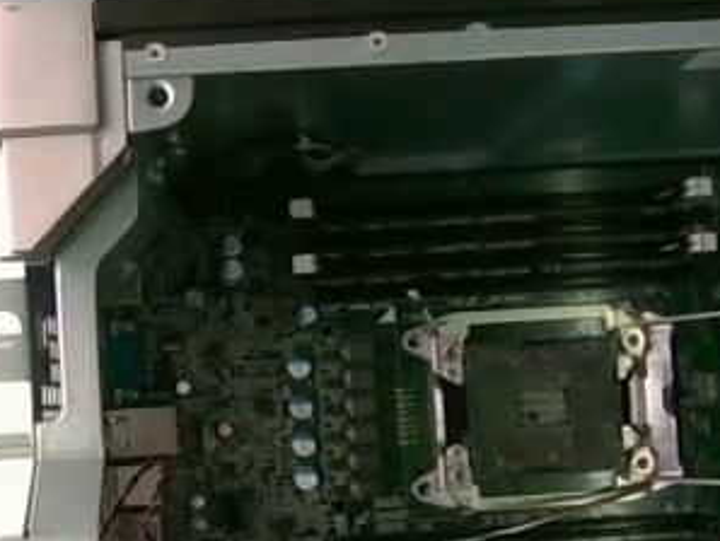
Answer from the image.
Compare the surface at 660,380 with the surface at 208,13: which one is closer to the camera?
The surface at 208,13 is closer.

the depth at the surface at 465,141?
Roughly 13.5 inches from the viewpoint.

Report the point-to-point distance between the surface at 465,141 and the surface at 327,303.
That's roughly 3.0 inches.

